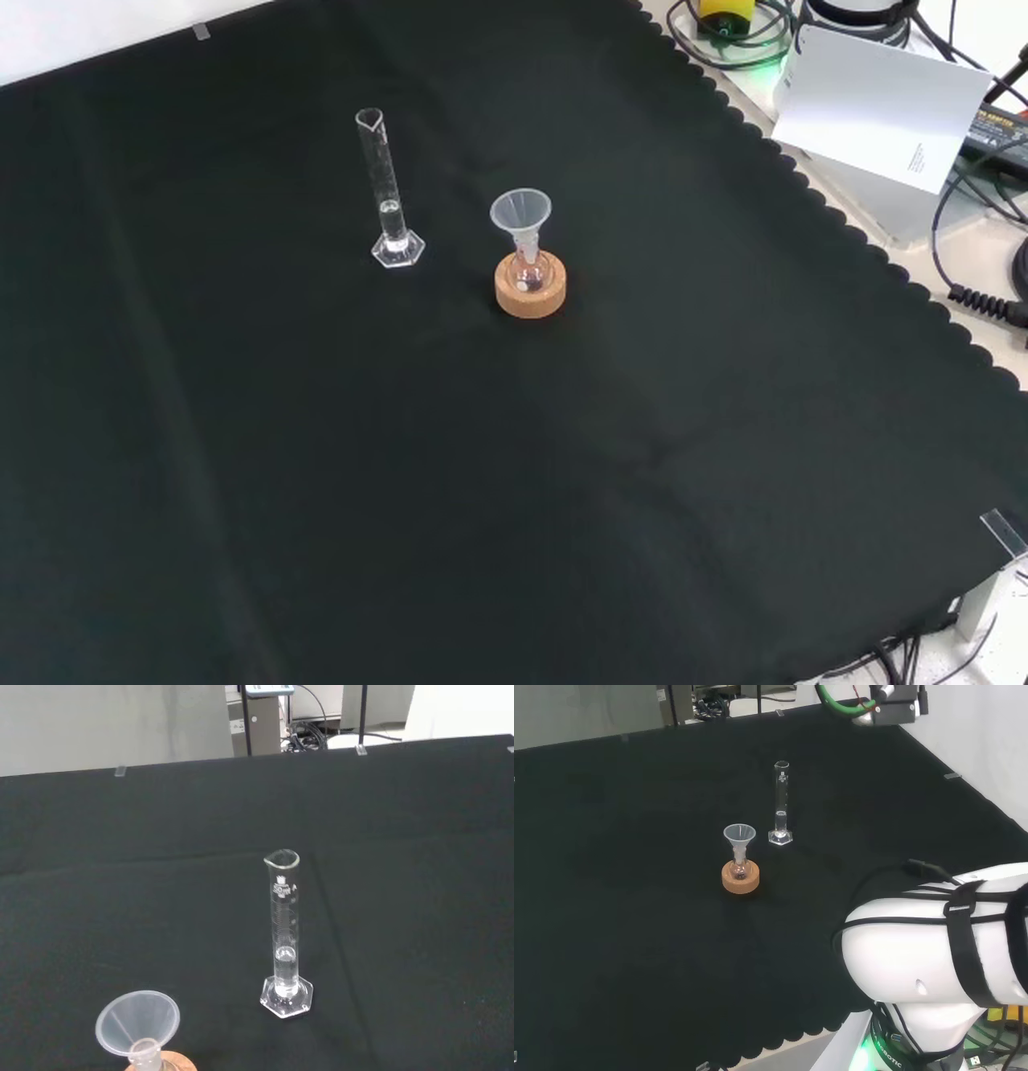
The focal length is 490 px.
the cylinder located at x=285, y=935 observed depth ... 19.2 in
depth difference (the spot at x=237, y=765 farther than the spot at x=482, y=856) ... 10.6 in
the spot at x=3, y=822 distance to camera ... 34.8 in
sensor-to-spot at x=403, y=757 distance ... 39.2 in
